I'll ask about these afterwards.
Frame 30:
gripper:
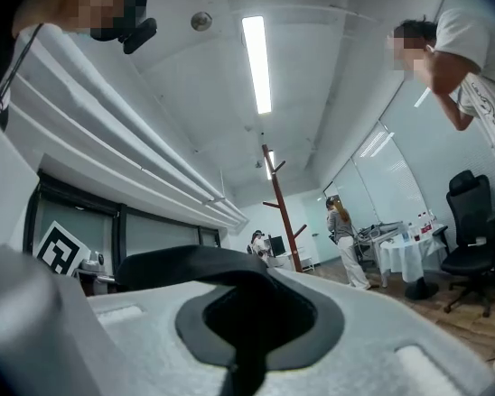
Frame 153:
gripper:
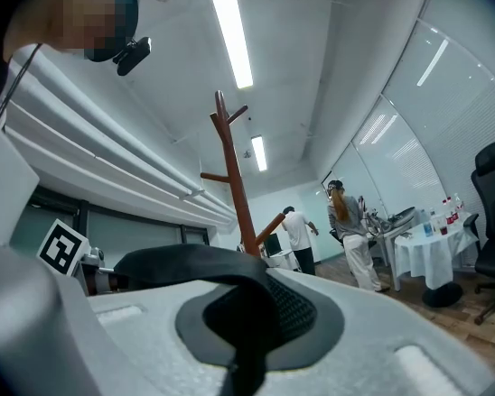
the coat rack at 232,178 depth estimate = 0.4 m
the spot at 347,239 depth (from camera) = 1.4 m
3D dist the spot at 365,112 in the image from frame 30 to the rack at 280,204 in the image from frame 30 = 2.7 m
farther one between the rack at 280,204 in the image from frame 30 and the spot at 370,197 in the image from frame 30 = The spot at 370,197 in the image from frame 30
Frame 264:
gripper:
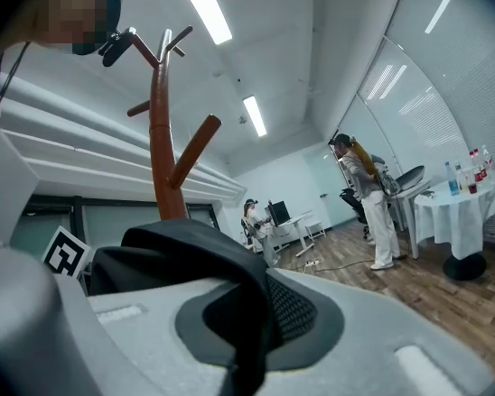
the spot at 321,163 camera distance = 3.7 m
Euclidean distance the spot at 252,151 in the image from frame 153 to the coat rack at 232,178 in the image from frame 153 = 3.3 m
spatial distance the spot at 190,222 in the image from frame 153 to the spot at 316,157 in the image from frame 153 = 3.9 m
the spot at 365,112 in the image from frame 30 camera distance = 1.7 m
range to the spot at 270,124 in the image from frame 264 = 3.7 m
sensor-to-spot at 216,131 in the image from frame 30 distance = 2.6 m
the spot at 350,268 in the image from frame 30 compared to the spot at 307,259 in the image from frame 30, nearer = The spot at 350,268 in the image from frame 30
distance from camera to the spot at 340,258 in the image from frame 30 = 3.6 m
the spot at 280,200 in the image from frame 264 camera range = 3.9 m
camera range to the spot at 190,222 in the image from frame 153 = 2.5 m
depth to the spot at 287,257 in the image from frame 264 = 2.9 m
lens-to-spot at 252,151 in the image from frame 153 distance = 3.5 m
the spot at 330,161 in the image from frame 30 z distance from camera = 3.5 m
